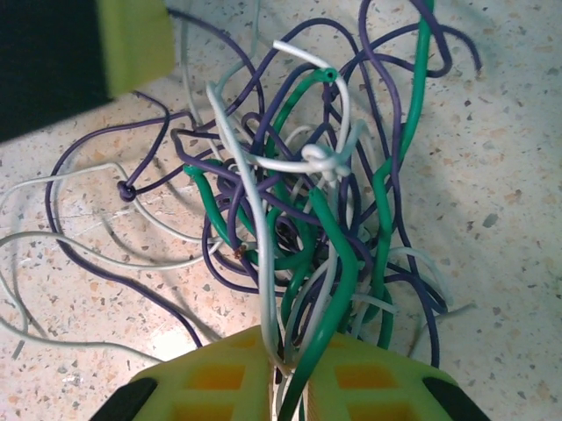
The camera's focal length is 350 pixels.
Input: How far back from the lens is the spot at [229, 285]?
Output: About 12.6 cm.
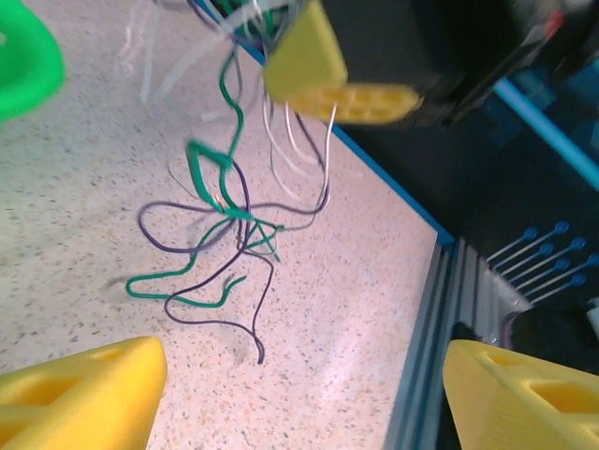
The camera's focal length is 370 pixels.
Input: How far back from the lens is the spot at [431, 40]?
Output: About 13.6 cm.
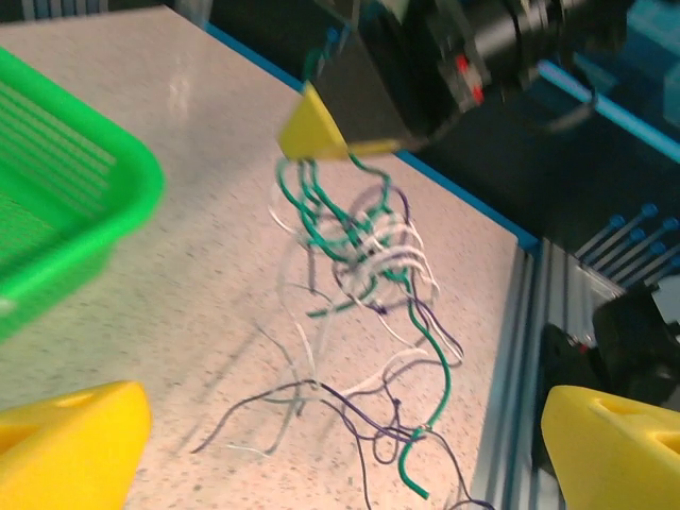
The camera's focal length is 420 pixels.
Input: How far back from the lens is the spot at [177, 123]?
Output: About 50.5 cm.
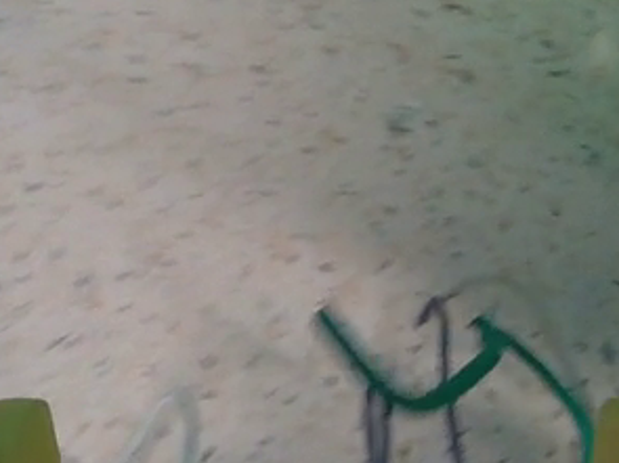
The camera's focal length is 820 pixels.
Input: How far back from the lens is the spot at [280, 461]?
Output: About 19.9 cm.
